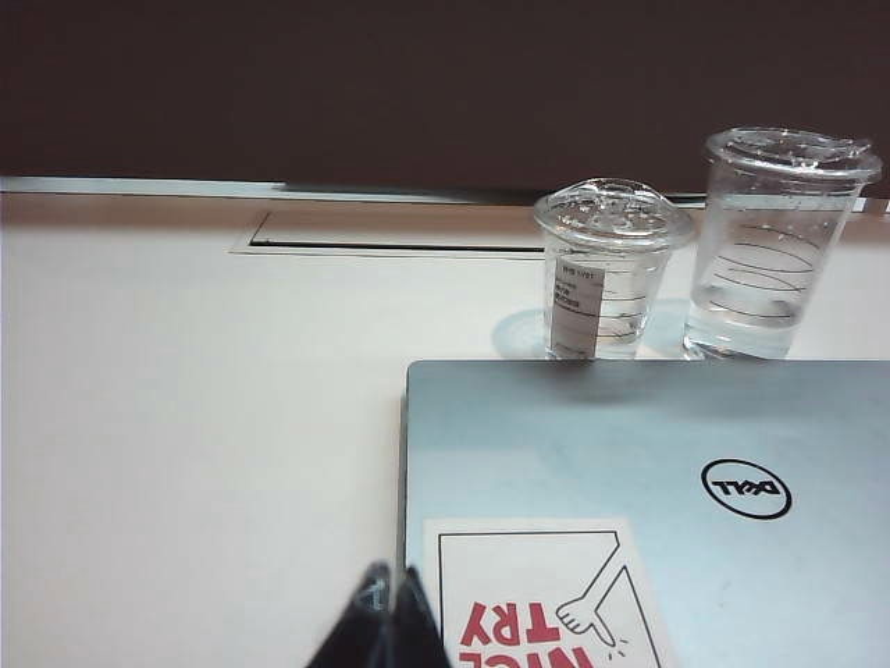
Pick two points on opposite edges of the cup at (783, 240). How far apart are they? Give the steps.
Actual size ≈ 14.2 cm
Opposite edges: (770, 356), (796, 130)
Size in the image = √((796 - 770)² + (356 - 130)²) = 227 px
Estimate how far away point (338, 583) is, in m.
0.271
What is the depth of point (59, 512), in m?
0.300
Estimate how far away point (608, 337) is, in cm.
39.2
